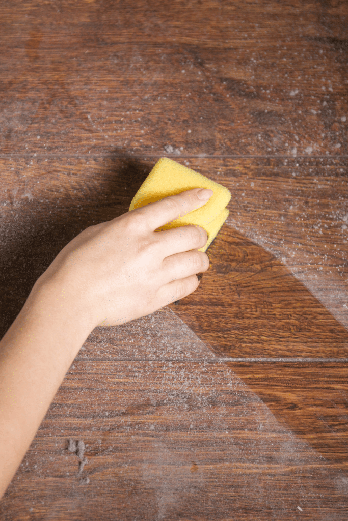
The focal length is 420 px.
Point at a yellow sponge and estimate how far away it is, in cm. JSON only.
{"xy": [178, 183], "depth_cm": 36.0}
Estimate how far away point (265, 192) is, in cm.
39.9
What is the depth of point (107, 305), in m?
0.336
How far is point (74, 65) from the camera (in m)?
0.423
